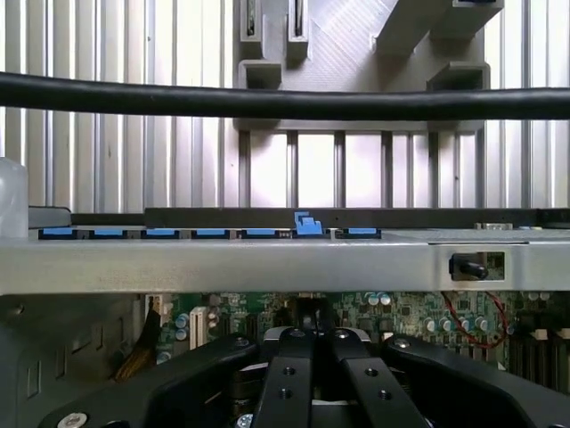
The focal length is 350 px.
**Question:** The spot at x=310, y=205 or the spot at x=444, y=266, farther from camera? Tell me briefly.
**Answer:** It would be the spot at x=310, y=205.

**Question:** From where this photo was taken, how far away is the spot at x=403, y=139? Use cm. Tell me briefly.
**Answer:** Its depth is about 29.4 centimeters.

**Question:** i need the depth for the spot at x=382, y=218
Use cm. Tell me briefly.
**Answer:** Somewhere near 27.4 centimeters.

